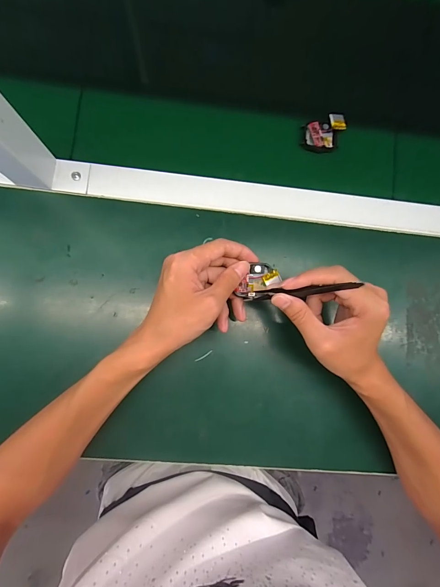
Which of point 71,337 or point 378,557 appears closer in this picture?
point 71,337

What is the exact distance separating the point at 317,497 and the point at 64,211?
3.846 feet

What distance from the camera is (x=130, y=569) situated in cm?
27.9

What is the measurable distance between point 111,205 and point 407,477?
0.460 metres

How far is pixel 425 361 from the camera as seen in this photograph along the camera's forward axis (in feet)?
1.256

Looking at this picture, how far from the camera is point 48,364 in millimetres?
347

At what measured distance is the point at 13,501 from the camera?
0.281 metres

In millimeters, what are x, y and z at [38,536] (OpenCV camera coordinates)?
(-572, 765, 972)

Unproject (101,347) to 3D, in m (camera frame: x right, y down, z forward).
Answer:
(-0.135, 0.061, 0.351)

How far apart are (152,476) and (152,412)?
18.1 cm

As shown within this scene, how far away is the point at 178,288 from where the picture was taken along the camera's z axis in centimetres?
28.4

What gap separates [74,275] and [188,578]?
0.318 metres

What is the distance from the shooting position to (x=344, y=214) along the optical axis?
15.36 inches

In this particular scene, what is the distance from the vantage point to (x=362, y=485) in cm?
105.2

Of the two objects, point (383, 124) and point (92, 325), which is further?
point (383, 124)

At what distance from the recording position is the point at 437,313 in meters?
0.392

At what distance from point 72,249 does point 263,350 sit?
25.6 cm

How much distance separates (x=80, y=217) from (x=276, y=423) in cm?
33.3

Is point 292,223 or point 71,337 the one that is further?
point 292,223

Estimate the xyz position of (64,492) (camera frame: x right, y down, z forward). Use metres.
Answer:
(-0.526, 0.671, 1.041)

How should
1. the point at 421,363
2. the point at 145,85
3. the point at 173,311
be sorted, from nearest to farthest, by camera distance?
the point at 173,311, the point at 421,363, the point at 145,85

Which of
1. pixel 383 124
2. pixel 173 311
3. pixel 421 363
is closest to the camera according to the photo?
pixel 173 311

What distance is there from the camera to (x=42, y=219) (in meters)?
0.362
